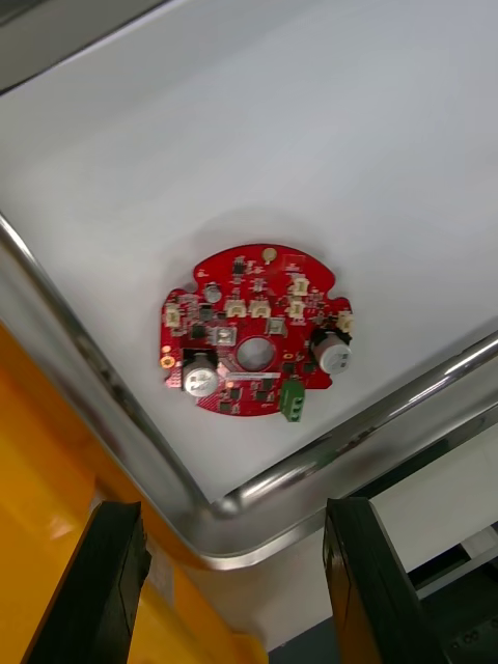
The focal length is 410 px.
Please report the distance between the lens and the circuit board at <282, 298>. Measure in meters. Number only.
0.186
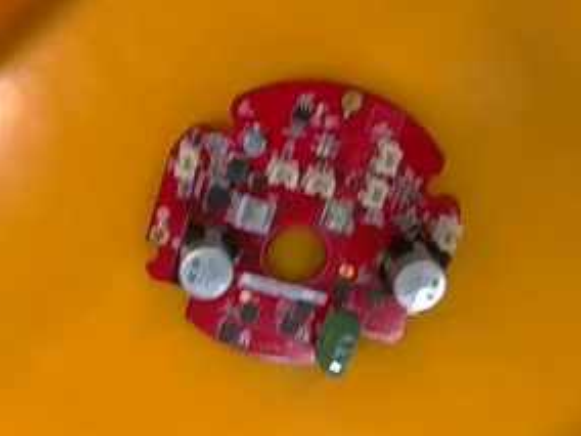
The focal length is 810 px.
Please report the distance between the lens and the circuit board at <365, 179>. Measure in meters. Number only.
0.236
